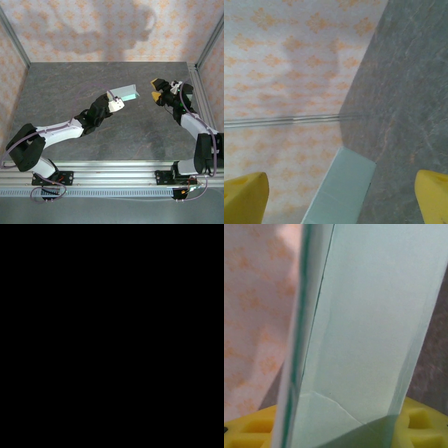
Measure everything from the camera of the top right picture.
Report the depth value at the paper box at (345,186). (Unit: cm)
16.7
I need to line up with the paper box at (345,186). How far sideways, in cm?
0.4 to the right
